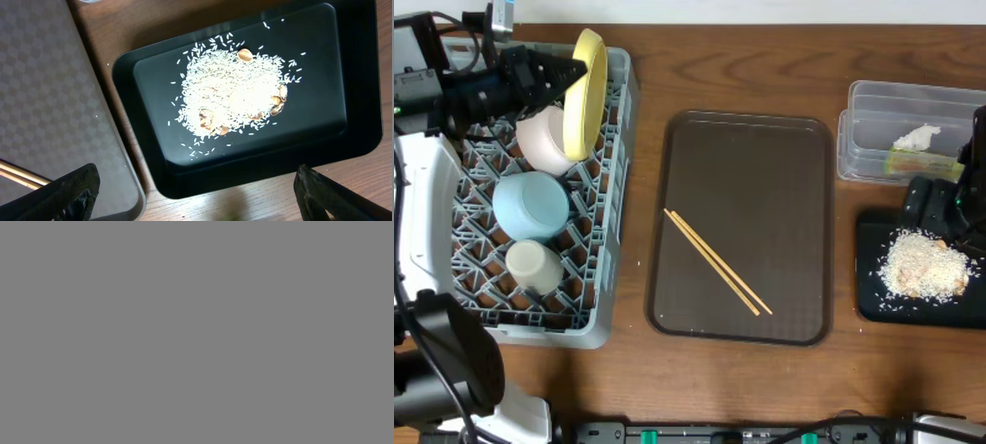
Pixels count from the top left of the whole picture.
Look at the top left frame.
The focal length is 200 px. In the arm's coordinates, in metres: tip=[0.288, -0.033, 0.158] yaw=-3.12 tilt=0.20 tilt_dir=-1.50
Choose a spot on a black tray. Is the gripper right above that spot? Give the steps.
Black tray: at (148, 165)
Where the gripper would land: (196, 108)
Offset right in the image ~ -0.056 m
Offset up in the image ~ -0.064 m
Image right, in the arm's axes = (cos(yaw), sin(yaw)) = (cos(-3.12), sin(-3.12)) = (-1.000, -0.022)
Image up, in the arm's axes = (-sin(yaw), cos(yaw)) = (0.022, -1.000)
Move = offset right * image right + offset up * image up = -0.056 * (-1.000, -0.022) + (-0.064) * (0.022, -1.000) = (0.055, 0.065) m
Goal = tip + move = (0.288, -0.033) + (0.055, 0.065) = (0.343, 0.032) m
Length of the move = sqrt(0.055**2 + 0.065**2) = 0.085 m
Lined up (within 0.02 m)? 0.085 >= 0.02, so no
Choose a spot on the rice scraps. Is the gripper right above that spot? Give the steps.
Rice scraps: at (236, 92)
Where the gripper would land: (196, 108)
Offset right in the image ~ 0.050 m
Offset up in the image ~ 0.021 m
Image right, in the arm's axes = (cos(yaw), sin(yaw)) = (cos(-3.12), sin(-3.12)) = (-1.000, -0.022)
Image up, in the arm's axes = (-sin(yaw), cos(yaw)) = (0.022, -1.000)
Move = offset right * image right + offset up * image up = 0.050 * (-1.000, -0.022) + 0.021 * (0.022, -1.000) = (-0.050, -0.022) m
Goal = tip + move = (0.288, -0.033) + (-0.050, -0.022) = (0.238, -0.055) m
Length of the move = sqrt((-0.050)**2 + (-0.022)**2) = 0.055 m
Lined up (within 0.02 m)? 0.055 >= 0.02, so no
